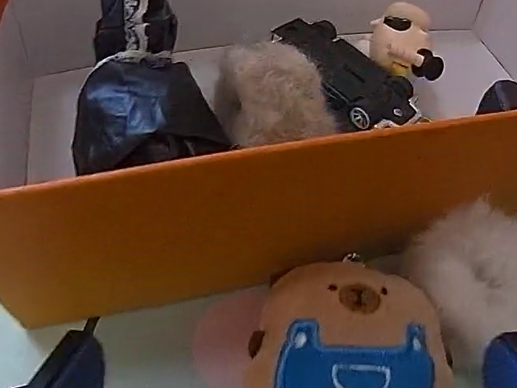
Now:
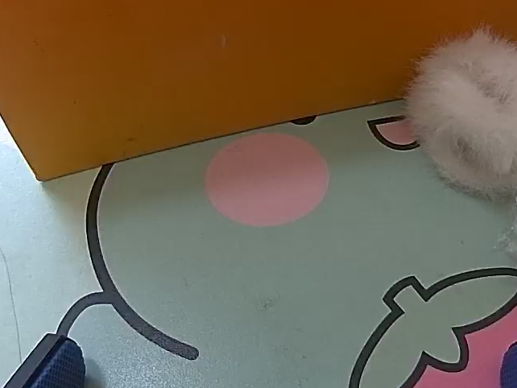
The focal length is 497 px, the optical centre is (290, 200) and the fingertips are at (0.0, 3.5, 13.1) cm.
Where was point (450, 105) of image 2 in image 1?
[442, 294]
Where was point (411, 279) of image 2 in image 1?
out of view
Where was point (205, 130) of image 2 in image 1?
[192, 292]
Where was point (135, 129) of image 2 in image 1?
[121, 292]
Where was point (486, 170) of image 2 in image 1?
[469, 354]
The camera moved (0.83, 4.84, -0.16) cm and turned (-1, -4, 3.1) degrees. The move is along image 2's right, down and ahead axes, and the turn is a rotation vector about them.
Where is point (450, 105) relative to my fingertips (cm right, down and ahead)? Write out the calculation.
In image 1: (442, 294)
Lens distortion: small
With the camera's turn undone = (442, 294) rotated by (1, 4, -3.1) degrees = (485, 278)
Parallax in y = 278 − 105 = 173 px
Pixels from centre = 278 − 200 = 78 px
Depth = (focal length × move down − pixels from centre × move ahead) / parallax = (497 × 4.84 − 78 × (-0.16)) / 173 = (2405.48 − (-12.48)) / 173 = 2417.96 / 173 = 14.0 cm
Right of the camera ≈ 4.8 cm
Down from the camera ≈ -2.8 cm
Offset = (right, down, depth) − fingertips = (4.8, -2.8, 14.0) − (0.0, 3.5, 13.1) = (4.8, -6.3, 0.9) cm
Between the fingers? no
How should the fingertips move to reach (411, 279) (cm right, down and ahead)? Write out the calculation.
In image 1: out of view, so can't triangulate
Depth ≈ 12.7 cm
Right of the camera = (x − centre x) × depth / focal length = (411 − 290) × 12.7 / 497 = 3.1 cm
Down from the camera = (y − centre y) × depth / focal length = (279 − 200) × 12.7 / 497 = 2.0 cm
Offset = (right, down, depth) − fingertips = (3.1, 2.0, 12.7) − (0.0, 3.5, 13.1) = (3.1, -1.5, -0.4) cm
Between the fingers? maybe
